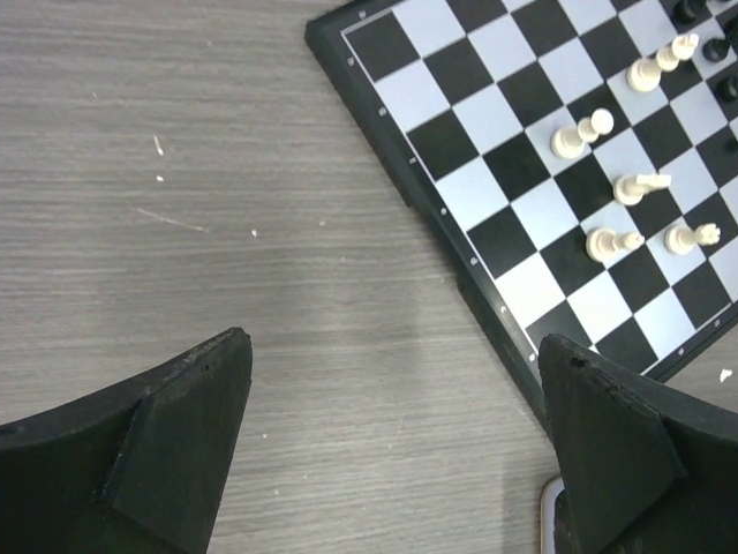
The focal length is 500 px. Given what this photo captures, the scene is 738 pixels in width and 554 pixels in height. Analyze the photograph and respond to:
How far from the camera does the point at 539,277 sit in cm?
27.6

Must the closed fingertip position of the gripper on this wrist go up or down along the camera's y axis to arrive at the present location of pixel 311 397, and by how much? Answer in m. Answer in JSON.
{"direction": "down", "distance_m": 0.046}

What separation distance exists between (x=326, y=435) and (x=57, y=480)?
212mm

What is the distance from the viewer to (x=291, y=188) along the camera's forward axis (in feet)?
0.91

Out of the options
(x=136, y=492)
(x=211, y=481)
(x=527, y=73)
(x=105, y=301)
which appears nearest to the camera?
(x=136, y=492)

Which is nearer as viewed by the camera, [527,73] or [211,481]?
[211,481]

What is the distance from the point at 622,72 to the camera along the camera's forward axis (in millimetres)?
293

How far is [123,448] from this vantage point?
0.275ft

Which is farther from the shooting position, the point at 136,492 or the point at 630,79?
the point at 630,79

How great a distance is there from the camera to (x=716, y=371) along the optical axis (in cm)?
30.7

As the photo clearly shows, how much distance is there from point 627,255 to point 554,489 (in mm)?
145

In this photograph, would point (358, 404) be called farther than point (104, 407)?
Yes

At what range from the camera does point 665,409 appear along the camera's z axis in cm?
8.0

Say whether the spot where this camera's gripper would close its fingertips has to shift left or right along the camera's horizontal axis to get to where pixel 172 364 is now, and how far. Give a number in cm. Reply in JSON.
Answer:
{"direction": "left", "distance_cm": 5.2}

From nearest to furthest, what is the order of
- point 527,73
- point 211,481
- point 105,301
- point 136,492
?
point 136,492 → point 211,481 → point 105,301 → point 527,73

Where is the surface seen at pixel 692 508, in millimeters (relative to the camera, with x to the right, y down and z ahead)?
(46, 33, 67)

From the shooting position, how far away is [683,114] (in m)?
0.30

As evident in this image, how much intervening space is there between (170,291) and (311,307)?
0.240ft

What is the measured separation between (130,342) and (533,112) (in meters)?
0.25

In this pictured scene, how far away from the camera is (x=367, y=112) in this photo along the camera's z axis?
0.884ft

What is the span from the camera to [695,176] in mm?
296

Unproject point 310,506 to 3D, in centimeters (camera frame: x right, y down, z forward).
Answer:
(-3.1, 12.2, 26.7)

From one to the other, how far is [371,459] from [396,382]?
0.144ft

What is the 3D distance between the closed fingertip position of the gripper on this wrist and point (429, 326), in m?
0.14

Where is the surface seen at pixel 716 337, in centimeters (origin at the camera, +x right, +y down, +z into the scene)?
(21.4, 3.7, 29.1)

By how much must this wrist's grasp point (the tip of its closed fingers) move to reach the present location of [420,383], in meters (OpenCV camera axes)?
(0.022, 0.041, 0.131)

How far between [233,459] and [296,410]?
0.132 feet
